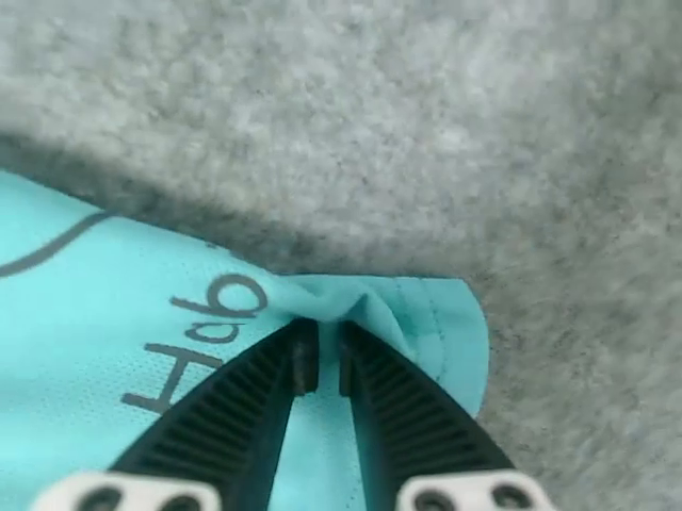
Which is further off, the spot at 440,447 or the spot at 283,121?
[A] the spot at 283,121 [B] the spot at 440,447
A
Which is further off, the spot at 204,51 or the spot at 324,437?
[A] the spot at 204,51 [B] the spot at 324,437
B
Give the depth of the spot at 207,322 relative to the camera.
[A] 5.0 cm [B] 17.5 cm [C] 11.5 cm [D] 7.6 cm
C
